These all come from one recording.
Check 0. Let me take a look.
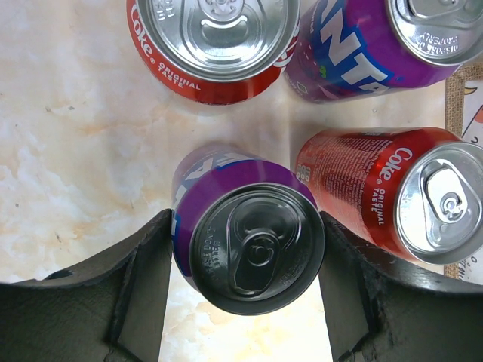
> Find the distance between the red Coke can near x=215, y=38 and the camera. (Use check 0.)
9.8 cm
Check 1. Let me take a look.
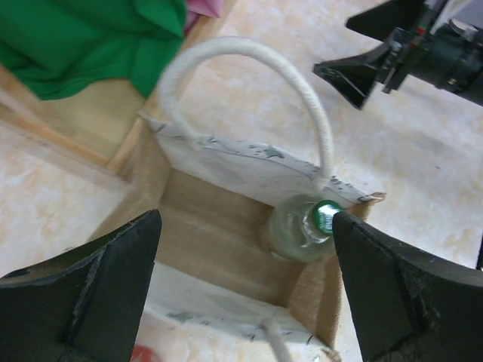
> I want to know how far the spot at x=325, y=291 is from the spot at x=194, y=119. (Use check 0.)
14.5 cm
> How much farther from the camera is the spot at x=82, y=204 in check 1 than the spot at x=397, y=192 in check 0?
24.7 cm
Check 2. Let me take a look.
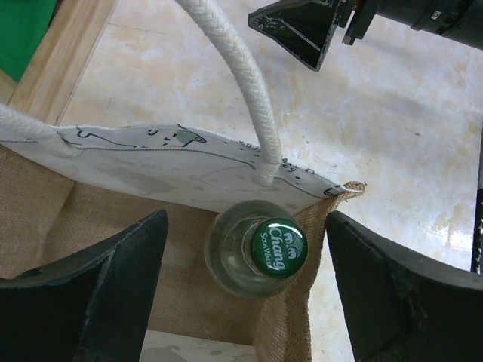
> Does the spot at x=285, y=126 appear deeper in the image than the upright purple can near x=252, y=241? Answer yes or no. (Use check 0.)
yes
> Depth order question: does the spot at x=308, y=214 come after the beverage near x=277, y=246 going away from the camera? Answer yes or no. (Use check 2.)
yes
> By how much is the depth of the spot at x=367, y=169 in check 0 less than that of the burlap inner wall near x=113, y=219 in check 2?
14.3 cm
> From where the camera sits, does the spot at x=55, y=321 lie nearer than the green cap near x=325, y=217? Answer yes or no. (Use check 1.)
yes
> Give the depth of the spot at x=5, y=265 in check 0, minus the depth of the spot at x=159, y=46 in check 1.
-17.0 cm
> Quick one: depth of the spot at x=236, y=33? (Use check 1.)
45.4 cm
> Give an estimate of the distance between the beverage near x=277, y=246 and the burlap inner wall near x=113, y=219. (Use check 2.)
20.4 cm
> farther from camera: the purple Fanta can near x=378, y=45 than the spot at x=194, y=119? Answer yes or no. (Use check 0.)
no
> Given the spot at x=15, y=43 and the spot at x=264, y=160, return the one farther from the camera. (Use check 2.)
the spot at x=15, y=43
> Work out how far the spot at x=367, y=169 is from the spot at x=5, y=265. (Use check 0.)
24.5 cm
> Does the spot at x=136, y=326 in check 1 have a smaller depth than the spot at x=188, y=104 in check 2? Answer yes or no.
yes
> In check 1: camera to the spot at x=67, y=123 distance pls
38.6 cm
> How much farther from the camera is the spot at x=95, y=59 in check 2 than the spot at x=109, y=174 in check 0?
10.5 cm
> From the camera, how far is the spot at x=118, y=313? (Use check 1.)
10.3 cm
